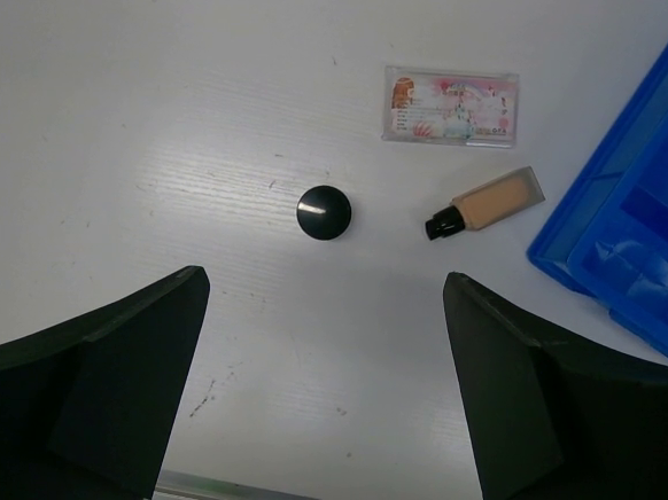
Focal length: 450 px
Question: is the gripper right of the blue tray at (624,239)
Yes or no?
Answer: No.

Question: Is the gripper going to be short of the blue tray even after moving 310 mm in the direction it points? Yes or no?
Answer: No.

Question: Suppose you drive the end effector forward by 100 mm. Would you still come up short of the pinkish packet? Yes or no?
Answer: Yes.

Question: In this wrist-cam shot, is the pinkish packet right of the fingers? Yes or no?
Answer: Yes.

